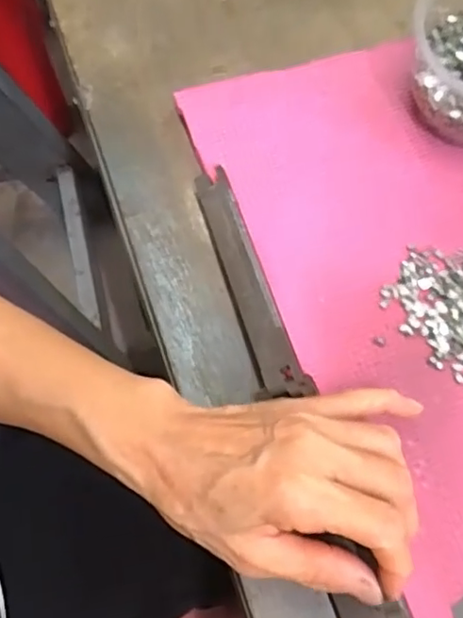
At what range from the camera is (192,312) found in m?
0.36

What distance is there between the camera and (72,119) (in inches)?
47.08

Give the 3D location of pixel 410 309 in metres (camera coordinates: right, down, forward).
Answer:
(0.105, 0.001, 0.347)

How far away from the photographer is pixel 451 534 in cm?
30.2

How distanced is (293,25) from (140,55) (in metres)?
0.12

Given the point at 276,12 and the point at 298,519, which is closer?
the point at 298,519

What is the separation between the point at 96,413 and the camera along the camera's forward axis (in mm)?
284

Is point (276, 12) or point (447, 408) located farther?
point (276, 12)

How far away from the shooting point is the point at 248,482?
0.825ft

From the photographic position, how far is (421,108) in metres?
0.38

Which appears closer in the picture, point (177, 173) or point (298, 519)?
point (298, 519)

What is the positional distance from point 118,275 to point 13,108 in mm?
358

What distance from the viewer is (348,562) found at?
262mm

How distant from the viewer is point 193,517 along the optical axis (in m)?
0.26

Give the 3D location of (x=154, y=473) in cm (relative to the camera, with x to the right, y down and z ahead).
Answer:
(-3.5, 7.6, 27.2)

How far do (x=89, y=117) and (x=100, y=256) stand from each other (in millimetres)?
738

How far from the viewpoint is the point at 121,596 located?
50.7 cm

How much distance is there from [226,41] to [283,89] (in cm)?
7.7

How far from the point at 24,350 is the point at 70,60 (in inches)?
9.15

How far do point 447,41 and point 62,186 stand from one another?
76.7 cm

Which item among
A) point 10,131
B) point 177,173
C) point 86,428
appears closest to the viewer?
point 86,428

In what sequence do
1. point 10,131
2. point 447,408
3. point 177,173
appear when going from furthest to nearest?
point 10,131
point 177,173
point 447,408

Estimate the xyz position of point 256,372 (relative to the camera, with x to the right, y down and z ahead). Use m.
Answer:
(0.014, 0.036, 0.328)
